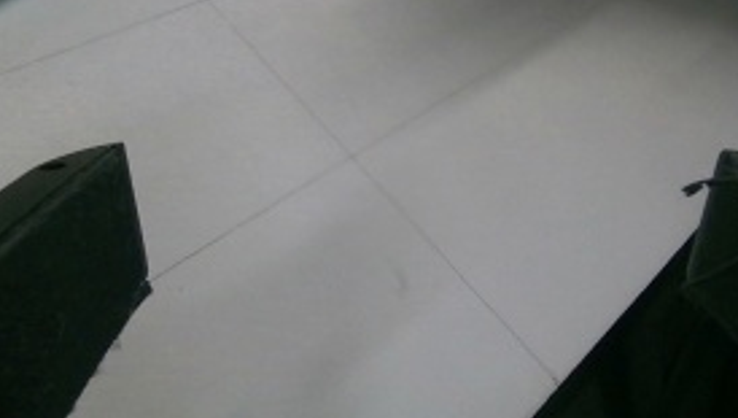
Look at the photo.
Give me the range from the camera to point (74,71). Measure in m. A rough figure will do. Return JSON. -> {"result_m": 0.21}
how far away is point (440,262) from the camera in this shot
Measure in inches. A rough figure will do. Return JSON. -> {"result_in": 8}
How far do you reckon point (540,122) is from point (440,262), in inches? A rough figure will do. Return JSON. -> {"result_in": 3}
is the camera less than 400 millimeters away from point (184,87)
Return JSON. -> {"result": true}
